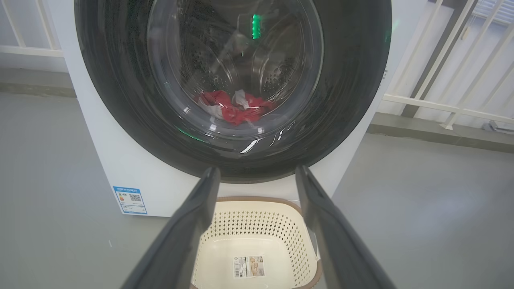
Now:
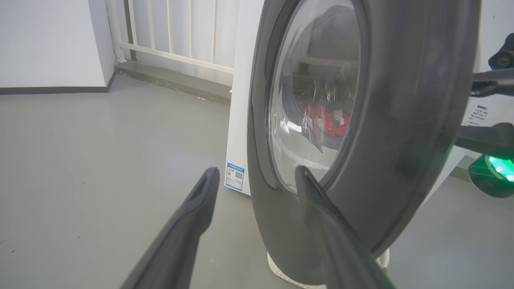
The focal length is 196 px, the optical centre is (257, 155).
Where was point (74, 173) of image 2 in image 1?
out of view
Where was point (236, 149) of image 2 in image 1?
[117, 168]
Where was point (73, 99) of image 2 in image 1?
out of view
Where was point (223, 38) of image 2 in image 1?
hidden
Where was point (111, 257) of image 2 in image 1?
out of view
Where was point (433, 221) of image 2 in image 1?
[353, 181]
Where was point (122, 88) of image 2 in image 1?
out of view
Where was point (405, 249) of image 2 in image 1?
hidden
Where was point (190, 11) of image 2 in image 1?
out of view
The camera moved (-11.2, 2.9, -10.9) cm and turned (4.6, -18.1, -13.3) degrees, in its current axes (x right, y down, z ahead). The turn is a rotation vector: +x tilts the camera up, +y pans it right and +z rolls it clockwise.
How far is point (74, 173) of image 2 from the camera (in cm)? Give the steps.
Match in image 1: out of view, so can't triangulate
Estimated depth ≈ 74.3 cm
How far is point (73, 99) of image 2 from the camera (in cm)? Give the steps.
Match in image 1: out of view, so can't triangulate
Estimated depth ≈ 127.9 cm
